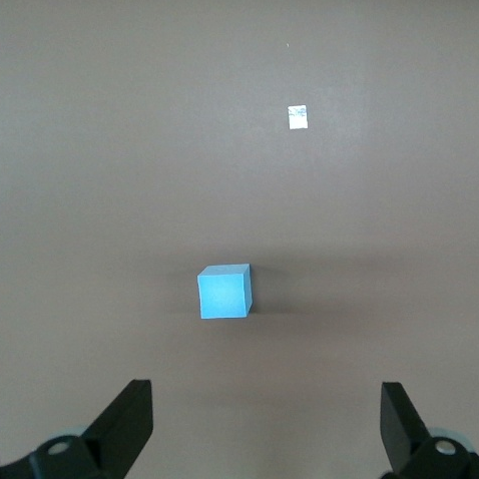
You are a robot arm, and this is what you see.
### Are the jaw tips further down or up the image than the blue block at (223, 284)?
down

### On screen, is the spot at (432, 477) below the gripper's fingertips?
yep

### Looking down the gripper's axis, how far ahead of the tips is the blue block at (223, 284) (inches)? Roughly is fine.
around 14 inches

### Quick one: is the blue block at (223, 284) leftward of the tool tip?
yep

